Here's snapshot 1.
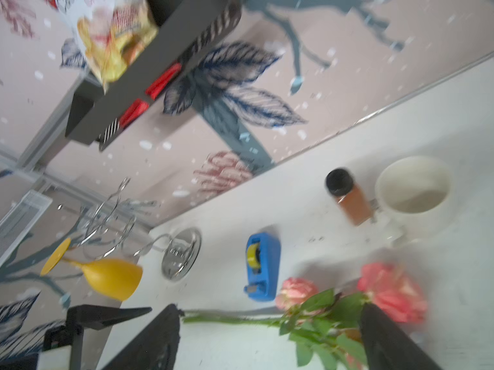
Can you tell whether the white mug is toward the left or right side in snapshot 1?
Right
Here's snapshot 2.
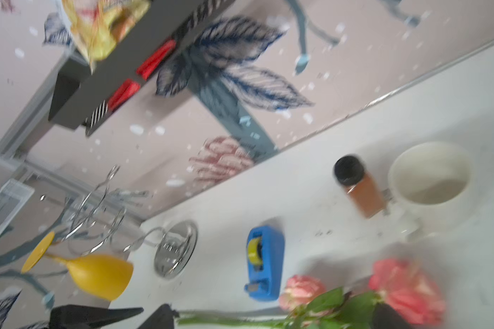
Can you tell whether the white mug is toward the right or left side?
Right
